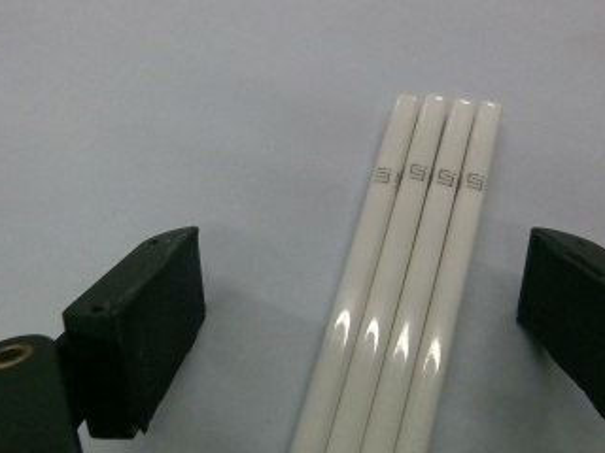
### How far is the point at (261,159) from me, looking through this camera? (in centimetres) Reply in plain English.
From the viewpoint of this photo, the point at (261,159) is 12.4 centimetres away.

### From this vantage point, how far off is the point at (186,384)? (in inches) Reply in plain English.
The point at (186,384) appears at a camera distance of 3.7 inches.

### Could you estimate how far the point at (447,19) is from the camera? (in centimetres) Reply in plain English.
From where the picture was taken, the point at (447,19) is about 14.9 centimetres away.

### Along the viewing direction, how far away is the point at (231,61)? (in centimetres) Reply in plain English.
From where the picture was taken, the point at (231,61) is about 14.4 centimetres away.

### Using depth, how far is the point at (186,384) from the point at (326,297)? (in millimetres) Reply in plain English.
The actual distance between the point at (186,384) and the point at (326,297) is close to 38 millimetres.

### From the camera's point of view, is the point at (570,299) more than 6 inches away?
Nope

